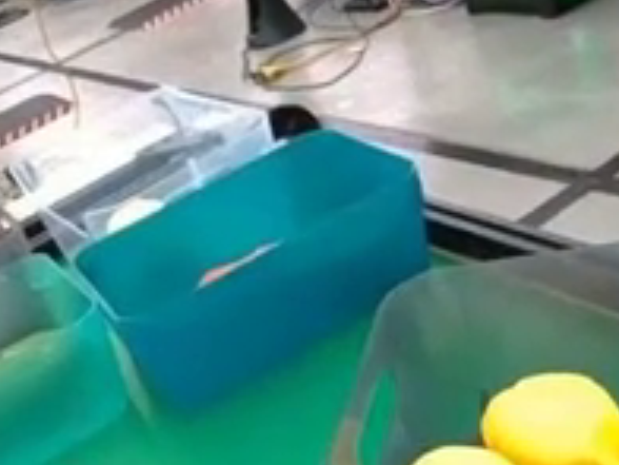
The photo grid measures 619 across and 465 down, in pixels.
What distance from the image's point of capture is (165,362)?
554 mm

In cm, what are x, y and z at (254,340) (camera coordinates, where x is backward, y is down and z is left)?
(-57.3, 6.0, 3.1)

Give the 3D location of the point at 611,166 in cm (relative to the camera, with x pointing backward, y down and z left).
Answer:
(-261.9, -16.0, -75.2)

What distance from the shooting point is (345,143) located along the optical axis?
0.682 metres

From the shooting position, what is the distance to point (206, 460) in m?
0.520

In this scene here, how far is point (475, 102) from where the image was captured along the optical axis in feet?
10.643

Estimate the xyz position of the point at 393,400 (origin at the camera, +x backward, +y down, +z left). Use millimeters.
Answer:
(-441, 72, -36)

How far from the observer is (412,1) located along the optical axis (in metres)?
4.358

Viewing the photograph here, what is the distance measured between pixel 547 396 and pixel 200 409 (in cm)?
23.2

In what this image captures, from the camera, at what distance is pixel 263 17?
4.195m

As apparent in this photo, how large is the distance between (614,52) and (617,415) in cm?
303.7

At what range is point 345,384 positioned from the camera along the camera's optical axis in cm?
54.6

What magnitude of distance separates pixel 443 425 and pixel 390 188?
184 mm

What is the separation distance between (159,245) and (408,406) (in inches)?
10.95

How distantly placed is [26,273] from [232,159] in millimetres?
217

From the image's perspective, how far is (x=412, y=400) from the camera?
43.3 cm

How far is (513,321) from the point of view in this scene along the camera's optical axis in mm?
443

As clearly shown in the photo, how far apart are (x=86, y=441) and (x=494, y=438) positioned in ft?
0.869
